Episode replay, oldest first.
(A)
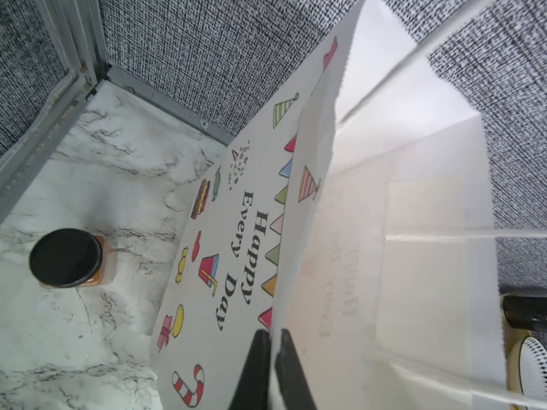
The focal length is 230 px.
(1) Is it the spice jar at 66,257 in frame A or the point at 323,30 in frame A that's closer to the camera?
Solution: the spice jar at 66,257 in frame A
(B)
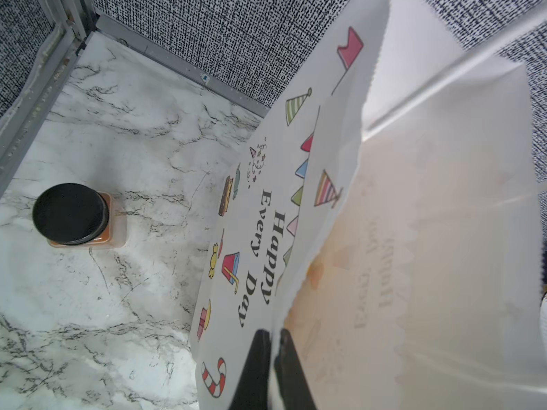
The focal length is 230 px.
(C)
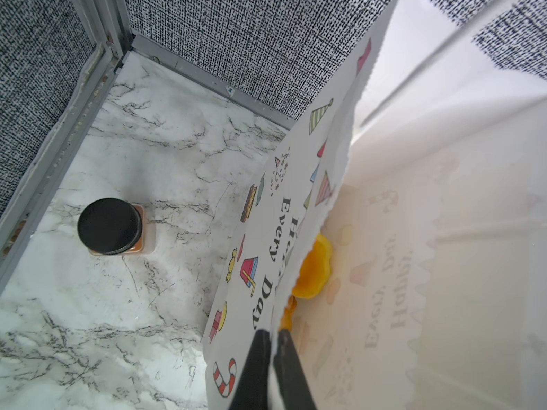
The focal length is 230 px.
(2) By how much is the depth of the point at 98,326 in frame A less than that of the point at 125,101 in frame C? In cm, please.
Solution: 5.0 centimetres
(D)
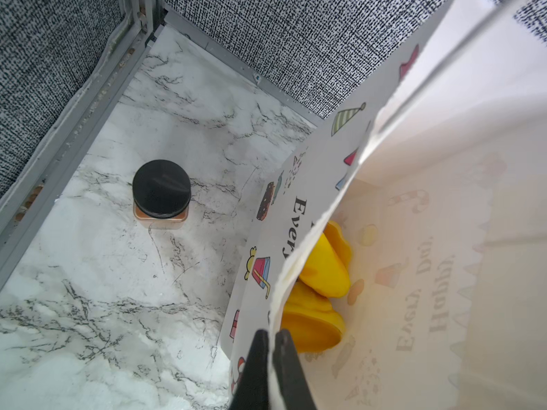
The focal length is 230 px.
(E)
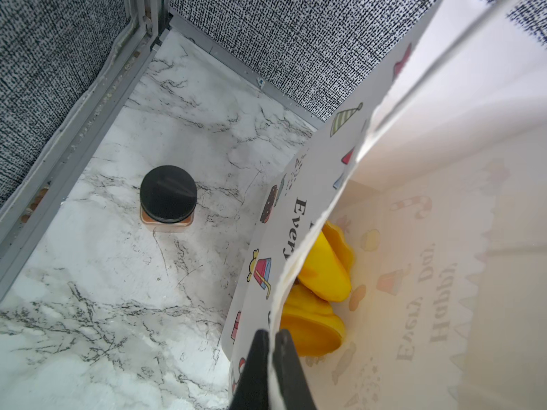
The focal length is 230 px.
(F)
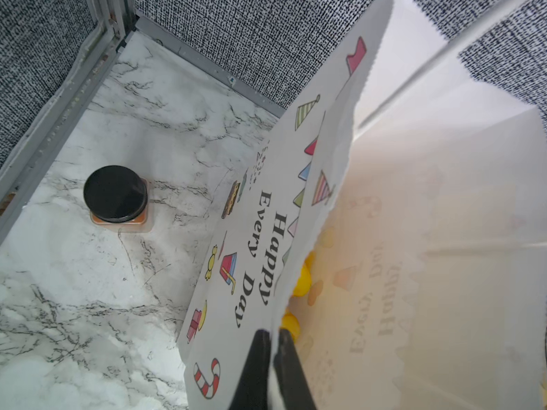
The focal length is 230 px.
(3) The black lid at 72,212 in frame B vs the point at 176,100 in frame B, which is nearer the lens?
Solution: the black lid at 72,212 in frame B
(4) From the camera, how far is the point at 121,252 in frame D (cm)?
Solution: 24.4 centimetres
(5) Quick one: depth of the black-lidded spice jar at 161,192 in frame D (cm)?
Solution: 17.7 centimetres
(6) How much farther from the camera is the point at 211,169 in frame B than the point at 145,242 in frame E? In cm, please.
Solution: 6.4 centimetres
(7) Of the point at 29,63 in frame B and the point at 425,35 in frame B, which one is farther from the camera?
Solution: the point at 29,63 in frame B
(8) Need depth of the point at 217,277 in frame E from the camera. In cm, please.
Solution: 28.5 centimetres
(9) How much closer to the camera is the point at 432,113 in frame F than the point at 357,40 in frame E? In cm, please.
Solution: 17.0 centimetres
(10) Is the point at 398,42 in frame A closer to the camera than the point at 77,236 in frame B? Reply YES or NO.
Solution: YES
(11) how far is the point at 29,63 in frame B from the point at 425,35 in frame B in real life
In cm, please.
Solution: 44.4 centimetres
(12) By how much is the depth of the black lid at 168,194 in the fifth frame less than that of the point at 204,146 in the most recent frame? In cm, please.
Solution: 14.4 centimetres
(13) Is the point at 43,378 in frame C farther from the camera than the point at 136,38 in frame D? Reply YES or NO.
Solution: NO
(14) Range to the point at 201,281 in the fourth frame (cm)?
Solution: 27.5 centimetres
